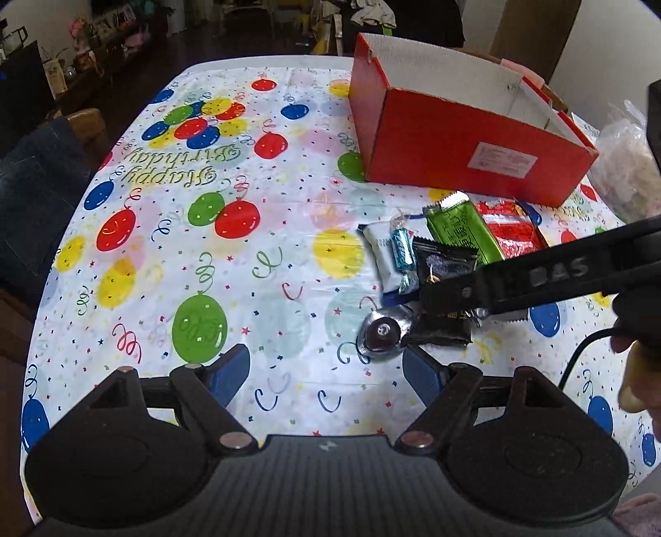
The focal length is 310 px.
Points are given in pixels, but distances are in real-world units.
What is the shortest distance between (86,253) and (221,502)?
0.299m

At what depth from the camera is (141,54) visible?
2.452 meters

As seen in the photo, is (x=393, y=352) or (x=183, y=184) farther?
(x=183, y=184)

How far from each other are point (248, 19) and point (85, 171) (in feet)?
12.669

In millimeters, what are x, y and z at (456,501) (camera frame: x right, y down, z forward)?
(23, 40, 40)

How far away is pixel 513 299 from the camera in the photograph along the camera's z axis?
11.1 cm

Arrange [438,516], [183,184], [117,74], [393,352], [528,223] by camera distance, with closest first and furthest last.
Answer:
[438,516]
[393,352]
[528,223]
[183,184]
[117,74]

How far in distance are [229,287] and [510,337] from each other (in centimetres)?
23.5

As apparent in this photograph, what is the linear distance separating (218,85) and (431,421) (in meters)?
0.538

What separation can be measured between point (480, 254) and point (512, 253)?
4.0 centimetres

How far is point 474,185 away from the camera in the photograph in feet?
1.008

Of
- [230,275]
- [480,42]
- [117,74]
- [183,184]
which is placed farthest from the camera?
[117,74]

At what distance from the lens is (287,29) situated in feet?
9.267

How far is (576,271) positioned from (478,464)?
0.080 meters

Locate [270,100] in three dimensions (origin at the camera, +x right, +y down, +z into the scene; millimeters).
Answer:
(-81, -252, 392)

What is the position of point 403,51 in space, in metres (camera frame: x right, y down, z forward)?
(0.110, -0.322, 0.349)

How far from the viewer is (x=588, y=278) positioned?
0.259 ft

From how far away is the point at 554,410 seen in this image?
5.6 centimetres

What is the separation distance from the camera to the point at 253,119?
0.363 metres

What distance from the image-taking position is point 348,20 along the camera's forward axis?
1.386 metres

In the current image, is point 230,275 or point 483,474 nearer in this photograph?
point 483,474

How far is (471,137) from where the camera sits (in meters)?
0.249
